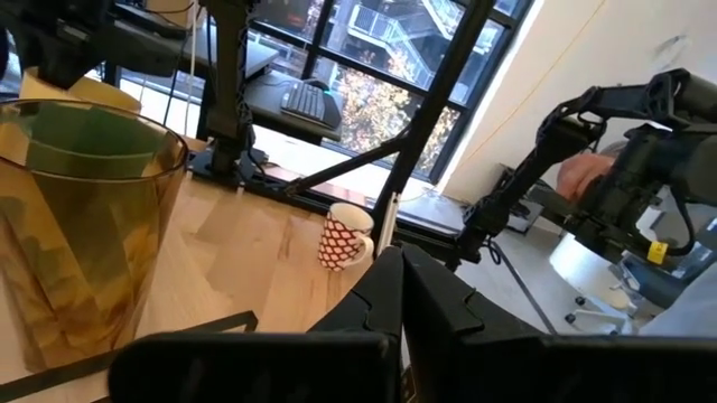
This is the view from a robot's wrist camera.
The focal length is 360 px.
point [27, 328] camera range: 20.2 centimetres.
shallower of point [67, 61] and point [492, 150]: Point [67, 61].
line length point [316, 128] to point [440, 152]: 264.6 centimetres.
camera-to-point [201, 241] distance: 59.8 centimetres.
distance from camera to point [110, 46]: 32.1 centimetres.
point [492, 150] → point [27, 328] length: 338.3 centimetres.
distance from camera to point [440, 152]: 360.8 centimetres.
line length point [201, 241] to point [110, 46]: 34.5 centimetres.
